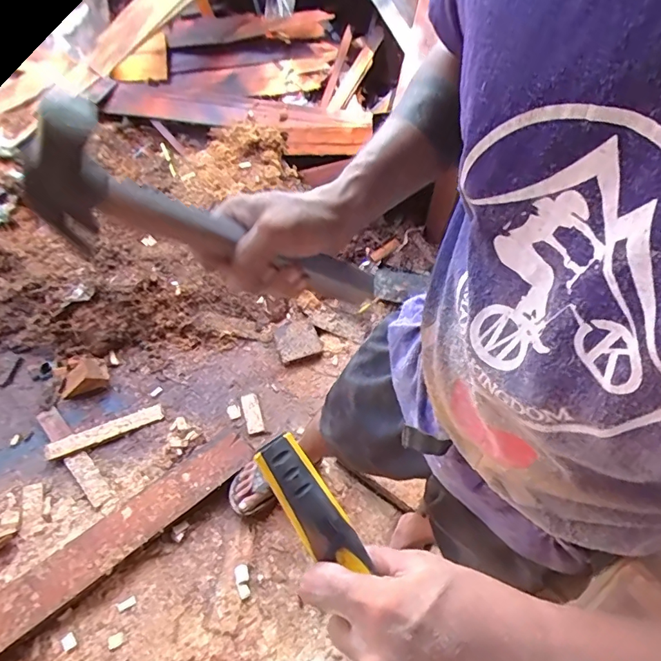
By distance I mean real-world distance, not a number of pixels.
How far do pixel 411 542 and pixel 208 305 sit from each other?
892 millimetres

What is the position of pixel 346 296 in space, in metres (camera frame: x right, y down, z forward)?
(0.015, -0.030, 0.415)

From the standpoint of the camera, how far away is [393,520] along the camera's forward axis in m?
1.184

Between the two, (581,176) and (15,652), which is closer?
(581,176)

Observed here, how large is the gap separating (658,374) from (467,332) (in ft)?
0.411

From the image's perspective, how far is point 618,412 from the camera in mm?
233

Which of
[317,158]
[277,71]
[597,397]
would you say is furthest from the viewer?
[277,71]

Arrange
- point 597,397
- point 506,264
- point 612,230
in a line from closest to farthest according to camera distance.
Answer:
point 612,230
point 597,397
point 506,264

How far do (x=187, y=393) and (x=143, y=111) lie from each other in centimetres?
111.2

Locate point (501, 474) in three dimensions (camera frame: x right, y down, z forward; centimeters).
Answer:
(14.1, 11.9, 38.4)

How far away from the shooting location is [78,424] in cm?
133.8

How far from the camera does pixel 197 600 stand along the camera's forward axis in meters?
1.057

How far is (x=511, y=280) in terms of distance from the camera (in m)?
0.281

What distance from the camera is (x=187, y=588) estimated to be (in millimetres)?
1073

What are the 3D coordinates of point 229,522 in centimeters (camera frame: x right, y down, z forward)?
(-25.3, 48.0, 115.9)

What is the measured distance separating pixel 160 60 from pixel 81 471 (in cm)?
151.7

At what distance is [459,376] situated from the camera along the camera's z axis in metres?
0.355

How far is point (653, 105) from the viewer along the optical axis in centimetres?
17.0

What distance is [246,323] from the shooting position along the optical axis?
1.457 m

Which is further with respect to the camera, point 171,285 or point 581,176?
point 171,285

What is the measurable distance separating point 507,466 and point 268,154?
142.7 cm

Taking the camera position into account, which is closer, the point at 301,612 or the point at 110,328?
the point at 301,612

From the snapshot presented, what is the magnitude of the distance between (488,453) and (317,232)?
0.221 metres
